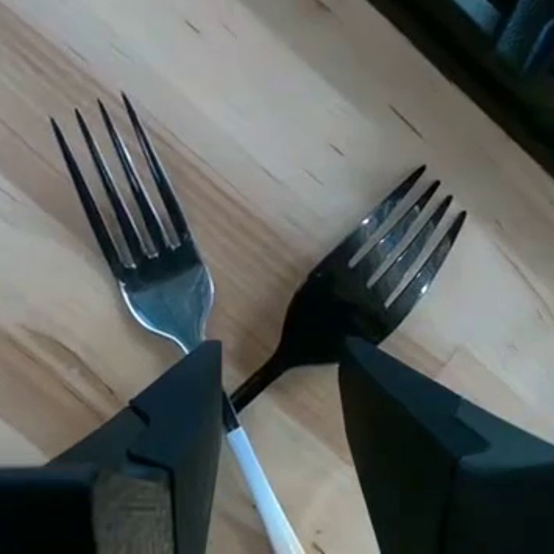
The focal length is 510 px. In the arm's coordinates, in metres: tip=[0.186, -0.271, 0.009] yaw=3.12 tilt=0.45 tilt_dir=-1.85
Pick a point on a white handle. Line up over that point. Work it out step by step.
White handle: at (253, 475)
Spot straight below the gripper: (265, 351)
Offset right in the image ≈ -0.003 m
Offset up in the image ≈ -0.030 m
Image right, in the arm's axes = (cos(yaw), sin(yaw)) = (cos(3.12), sin(3.12)) = (-1.000, 0.022)
Image up, in the arm's axes = (-sin(yaw), cos(yaw)) = (-0.022, -1.000)
Move = offset right × image right + offset up × image up = -0.003 × (-1.000, 0.022) + (-0.030) × (-0.022, -1.000) = (0.004, 0.030) m
Goal = tip + move = (0.186, -0.271) + (0.004, 0.030) = (0.190, -0.241) m
Distance to move = √(0.004² + 0.030²) = 0.030 m
Already lined up (within 0.02 m)? 0.030 ≥ 0.02, so no
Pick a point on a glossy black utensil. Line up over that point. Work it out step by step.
Glossy black utensil: at (340, 306)
Spot straight below the gripper: (265, 351)
Offset right in the image ≈ 0.019 m
Offset up in the image ≈ 0.012 m
Image right, in the arm's axes = (cos(yaw), sin(yaw)) = (cos(3.12), sin(3.12)) = (-1.000, 0.022)
Image up, in the arm's axes = (-sin(yaw), cos(yaw)) = (-0.022, -1.000)
Move = offset right × image right + offset up × image up = 0.019 × (-1.000, 0.022) + 0.012 × (-0.022, -1.000) = (-0.019, -0.012) m
Goal = tip + move = (0.186, -0.271) + (-0.019, -0.012) = (0.167, -0.283) m
Distance to move = √((-0.019)² + (-0.012)²) = 0.022 m
Already lined up (within 0.02 m)? 0.022 ≥ 0.02, so no
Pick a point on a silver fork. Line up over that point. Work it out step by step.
Silver fork: at (159, 272)
Spot straight below the gripper: (265, 351)
Offset right in the image ≈ -0.026 m
Offset up in the image ≈ 0.020 m
Image right, in the arm's axes = (cos(yaw), sin(yaw)) = (cos(3.12), sin(3.12)) = (-1.000, 0.022)
Image up, in the arm's axes = (-sin(yaw), cos(yaw)) = (-0.022, -1.000)
Move = offset right × image right + offset up × image up = -0.026 × (-1.000, 0.022) + 0.020 × (-0.022, -1.000) = (0.026, -0.021) m
Goal = tip + move = (0.186, -0.271) + (0.026, -0.021) = (0.212, -0.292) m
Distance to move = √(0.026² + (-0.021)²) = 0.033 m
Already lined up (within 0.02 m)? 0.033 ≥ 0.02, so no
